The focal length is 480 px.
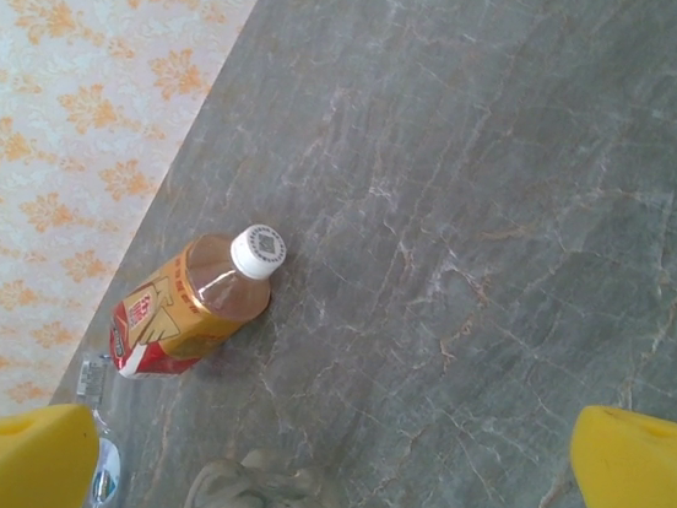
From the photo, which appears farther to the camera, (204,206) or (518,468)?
(204,206)

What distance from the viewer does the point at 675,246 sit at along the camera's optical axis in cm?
15.8

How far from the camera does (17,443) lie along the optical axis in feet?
0.239

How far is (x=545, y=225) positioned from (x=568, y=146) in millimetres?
33

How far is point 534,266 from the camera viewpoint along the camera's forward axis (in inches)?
7.63

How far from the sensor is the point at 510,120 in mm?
216

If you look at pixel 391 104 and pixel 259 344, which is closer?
pixel 391 104

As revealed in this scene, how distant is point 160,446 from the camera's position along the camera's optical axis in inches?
16.44

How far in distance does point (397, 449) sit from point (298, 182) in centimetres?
18.9

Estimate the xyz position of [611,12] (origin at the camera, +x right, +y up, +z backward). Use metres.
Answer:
(0.109, 0.097, -0.191)

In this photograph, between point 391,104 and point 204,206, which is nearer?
point 391,104

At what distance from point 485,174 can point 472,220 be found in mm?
22

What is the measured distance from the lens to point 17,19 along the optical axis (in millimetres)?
407

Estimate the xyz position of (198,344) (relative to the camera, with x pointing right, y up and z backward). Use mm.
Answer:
(-96, -62, -328)

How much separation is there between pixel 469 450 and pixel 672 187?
0.410ft

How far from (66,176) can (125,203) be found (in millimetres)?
70

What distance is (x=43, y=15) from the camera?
16.21 inches

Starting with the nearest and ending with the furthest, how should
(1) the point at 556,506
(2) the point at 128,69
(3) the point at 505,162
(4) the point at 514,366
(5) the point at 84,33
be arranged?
(1) the point at 556,506
(4) the point at 514,366
(3) the point at 505,162
(5) the point at 84,33
(2) the point at 128,69

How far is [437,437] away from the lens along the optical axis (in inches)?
8.32

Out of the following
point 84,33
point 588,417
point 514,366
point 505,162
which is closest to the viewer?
point 588,417

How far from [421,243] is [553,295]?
0.239 feet

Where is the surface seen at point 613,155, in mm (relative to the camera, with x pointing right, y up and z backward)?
(103, 37, -179)

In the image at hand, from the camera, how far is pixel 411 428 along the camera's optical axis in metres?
0.223
